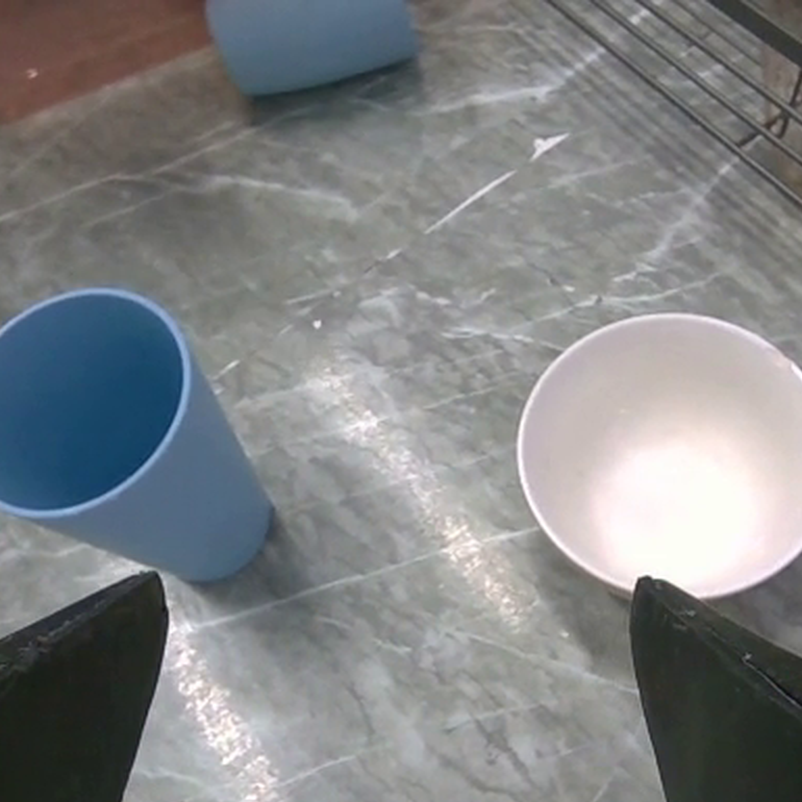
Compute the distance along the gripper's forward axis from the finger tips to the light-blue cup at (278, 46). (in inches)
15.3 in
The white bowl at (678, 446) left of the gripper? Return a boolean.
false
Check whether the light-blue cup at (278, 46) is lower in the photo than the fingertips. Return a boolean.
false
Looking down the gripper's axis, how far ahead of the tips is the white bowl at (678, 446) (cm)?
15.5 cm
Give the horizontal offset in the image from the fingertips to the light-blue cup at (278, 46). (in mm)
left: 76 mm
